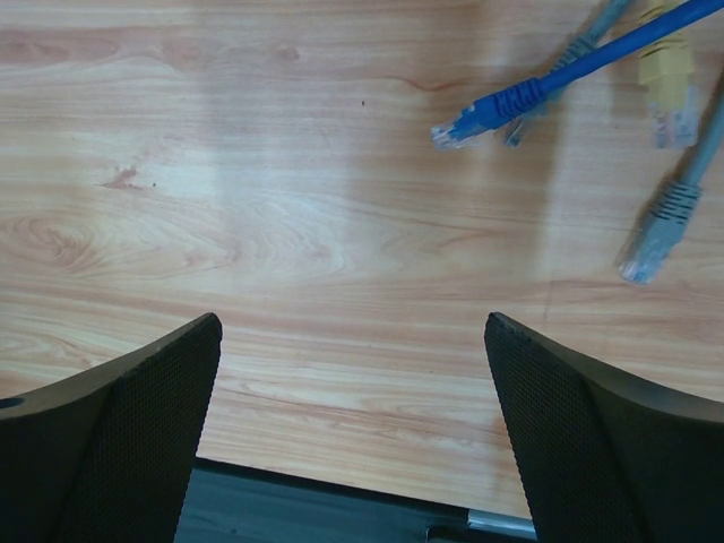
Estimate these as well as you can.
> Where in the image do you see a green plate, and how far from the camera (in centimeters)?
no green plate in this image
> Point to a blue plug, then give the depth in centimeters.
<458, 129>, 16.8 centimetres
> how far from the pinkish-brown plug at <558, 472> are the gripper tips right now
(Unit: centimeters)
pinkish-brown plug not visible
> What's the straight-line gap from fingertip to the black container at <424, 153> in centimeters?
not in view
